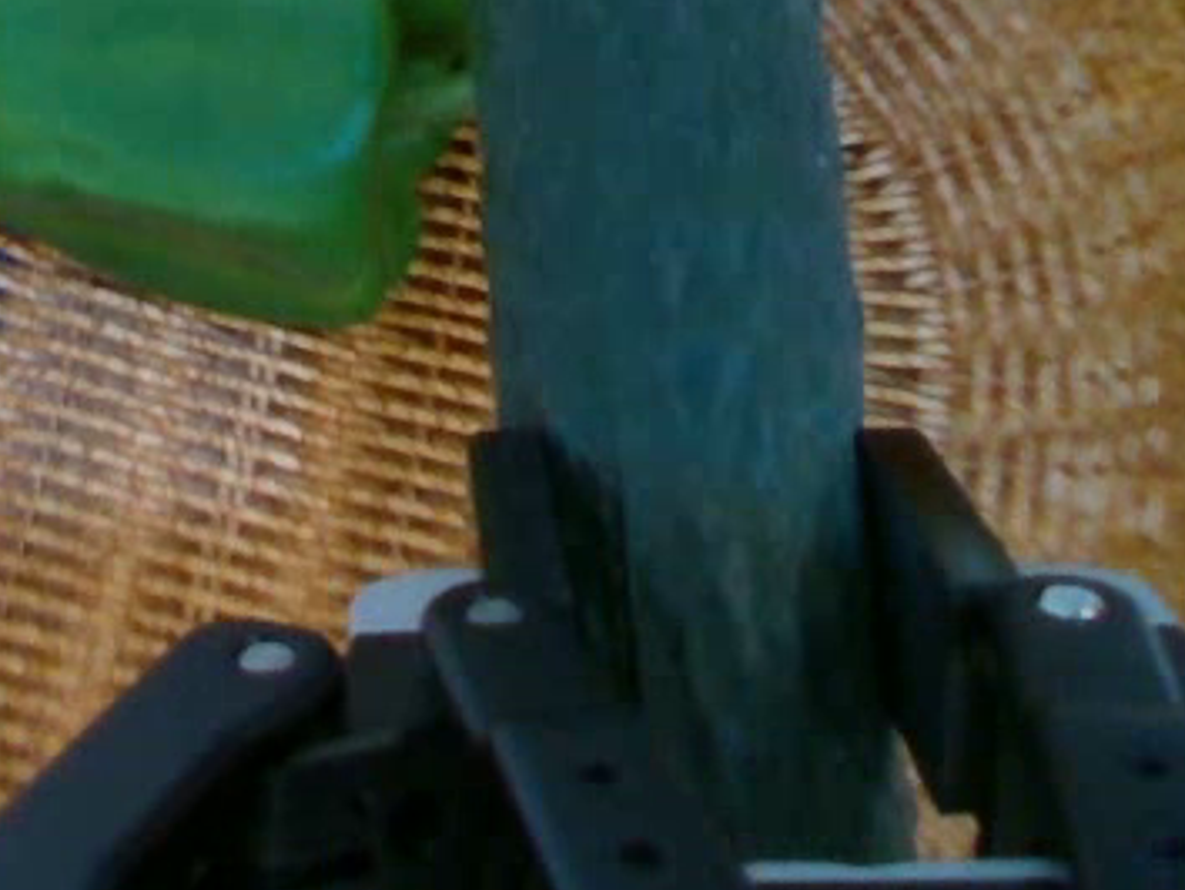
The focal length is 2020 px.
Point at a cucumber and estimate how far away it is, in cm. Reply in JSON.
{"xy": [664, 158], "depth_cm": 17.4}
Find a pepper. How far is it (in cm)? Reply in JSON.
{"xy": [179, 78], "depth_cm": 29.7}
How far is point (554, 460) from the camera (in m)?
0.17
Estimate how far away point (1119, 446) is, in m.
0.30
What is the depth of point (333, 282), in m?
0.31
